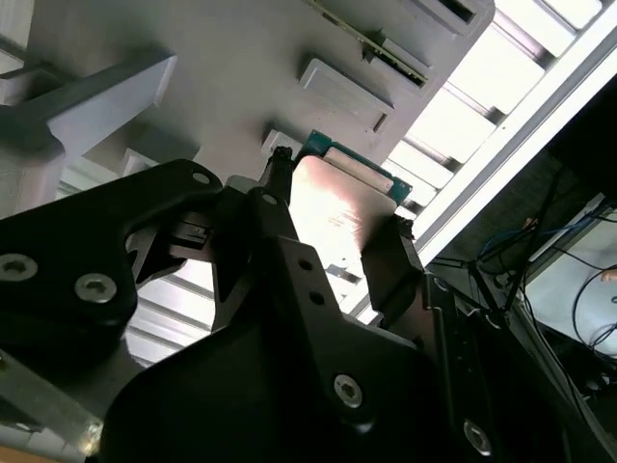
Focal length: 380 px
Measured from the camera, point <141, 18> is 21.0 cm away.
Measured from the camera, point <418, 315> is 10.5 cm away.
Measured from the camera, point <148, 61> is 19.9 cm away.
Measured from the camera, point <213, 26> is 21.1 cm away.
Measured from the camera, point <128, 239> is 8.2 cm away.
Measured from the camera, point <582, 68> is 22.5 cm away.
